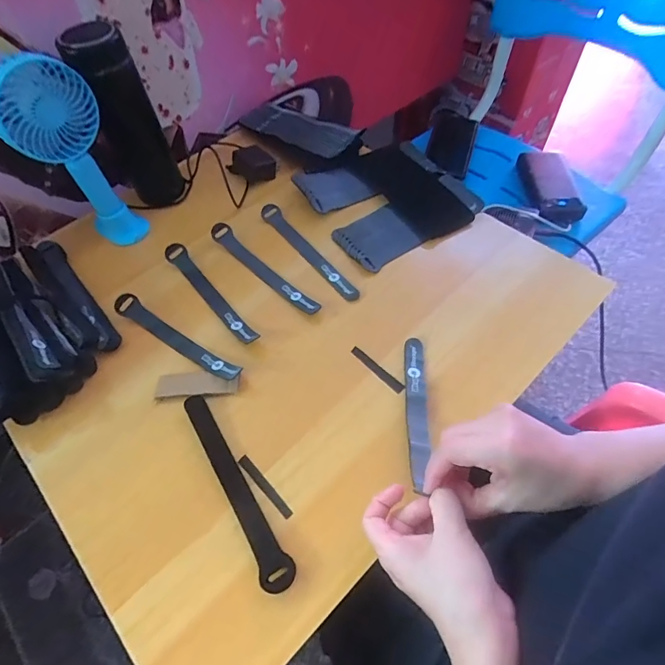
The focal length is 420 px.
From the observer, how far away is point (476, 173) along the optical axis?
32.98 inches

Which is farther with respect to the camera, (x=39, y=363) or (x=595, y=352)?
(x=595, y=352)

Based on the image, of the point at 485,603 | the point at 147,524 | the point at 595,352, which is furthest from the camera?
the point at 595,352

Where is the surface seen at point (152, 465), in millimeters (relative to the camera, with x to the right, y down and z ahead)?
(-179, 132, 419)

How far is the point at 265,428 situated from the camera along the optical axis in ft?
1.386

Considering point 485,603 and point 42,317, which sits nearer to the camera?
point 485,603

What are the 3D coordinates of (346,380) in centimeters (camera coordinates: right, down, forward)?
(1.5, 5.0, 44.5)

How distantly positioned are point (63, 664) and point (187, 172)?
82.7cm

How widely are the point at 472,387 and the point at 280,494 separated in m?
0.222

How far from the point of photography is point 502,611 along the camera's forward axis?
0.258 meters

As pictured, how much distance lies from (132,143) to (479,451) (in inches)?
24.77

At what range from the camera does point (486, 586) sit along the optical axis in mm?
264

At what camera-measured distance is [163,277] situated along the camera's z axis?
1.845 feet

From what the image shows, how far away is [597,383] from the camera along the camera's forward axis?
3.487ft

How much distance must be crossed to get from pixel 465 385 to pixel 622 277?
128.8 centimetres

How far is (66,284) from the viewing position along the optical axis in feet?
1.798

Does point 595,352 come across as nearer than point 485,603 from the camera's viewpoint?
No

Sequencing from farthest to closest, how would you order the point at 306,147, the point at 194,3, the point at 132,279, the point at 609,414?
the point at 194,3 > the point at 306,147 > the point at 132,279 > the point at 609,414

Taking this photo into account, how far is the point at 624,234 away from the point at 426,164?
1.337 metres

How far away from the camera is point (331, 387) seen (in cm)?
44.0

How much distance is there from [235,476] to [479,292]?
1.191ft

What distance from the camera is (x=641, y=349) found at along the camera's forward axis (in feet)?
3.912

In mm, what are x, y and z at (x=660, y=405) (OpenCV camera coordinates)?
(355, 79, 457)
